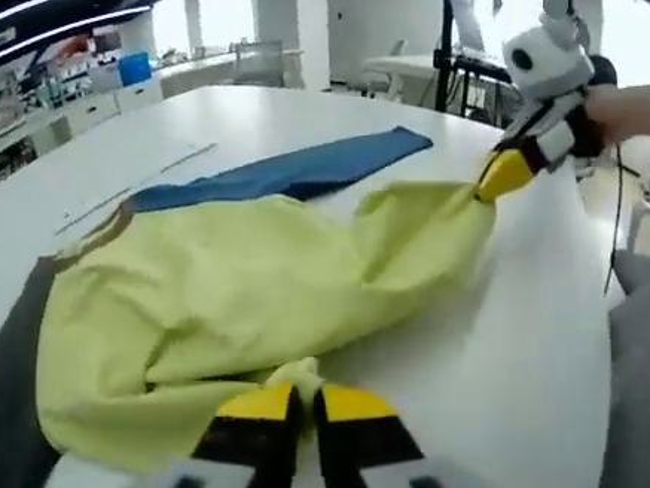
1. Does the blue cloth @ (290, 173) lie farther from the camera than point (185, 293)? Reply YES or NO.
YES
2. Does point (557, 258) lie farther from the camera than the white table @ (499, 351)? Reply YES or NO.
YES
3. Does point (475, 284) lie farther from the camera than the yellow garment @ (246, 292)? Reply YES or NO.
YES
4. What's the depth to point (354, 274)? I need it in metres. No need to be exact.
0.21 metres
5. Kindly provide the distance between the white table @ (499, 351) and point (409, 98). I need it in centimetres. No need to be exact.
248 centimetres
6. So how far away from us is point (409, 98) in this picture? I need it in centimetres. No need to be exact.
225 centimetres
